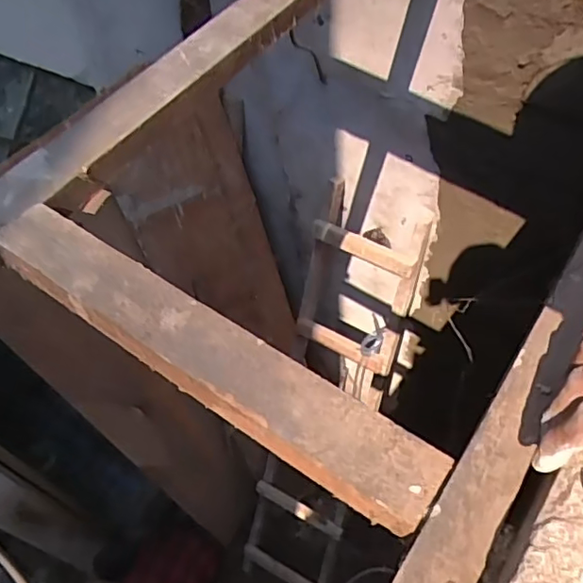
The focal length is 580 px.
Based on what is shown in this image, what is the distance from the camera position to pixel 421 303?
2.093 m

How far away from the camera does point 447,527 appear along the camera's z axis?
13.72 inches

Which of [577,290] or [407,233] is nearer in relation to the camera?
[577,290]

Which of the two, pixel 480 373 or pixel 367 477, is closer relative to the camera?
pixel 367 477

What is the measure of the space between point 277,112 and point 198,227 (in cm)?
43.6

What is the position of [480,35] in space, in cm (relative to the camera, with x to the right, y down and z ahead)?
(39.6, -53.7, 118.4)

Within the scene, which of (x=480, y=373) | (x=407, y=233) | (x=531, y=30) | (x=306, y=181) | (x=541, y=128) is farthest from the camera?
(x=480, y=373)

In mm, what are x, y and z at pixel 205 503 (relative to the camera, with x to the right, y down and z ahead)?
(-376, 929, 2634)

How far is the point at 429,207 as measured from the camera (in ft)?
5.428

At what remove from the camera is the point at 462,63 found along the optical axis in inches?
49.45

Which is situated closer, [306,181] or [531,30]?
[531,30]

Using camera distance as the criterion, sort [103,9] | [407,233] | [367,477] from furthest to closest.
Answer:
[407,233]
[103,9]
[367,477]

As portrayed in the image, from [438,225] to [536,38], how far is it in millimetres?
652

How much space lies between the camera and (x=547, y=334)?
1.387 feet

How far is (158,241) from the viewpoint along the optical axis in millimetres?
1732

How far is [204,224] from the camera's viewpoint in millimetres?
1873

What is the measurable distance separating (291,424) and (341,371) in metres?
2.460

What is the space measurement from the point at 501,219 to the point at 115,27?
1.108 meters

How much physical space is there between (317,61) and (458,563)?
132.1 centimetres

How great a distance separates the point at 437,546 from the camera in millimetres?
342

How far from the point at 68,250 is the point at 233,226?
149.1cm

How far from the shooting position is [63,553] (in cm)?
242.9

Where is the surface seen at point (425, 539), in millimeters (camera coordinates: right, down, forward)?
(79, 145, 345)
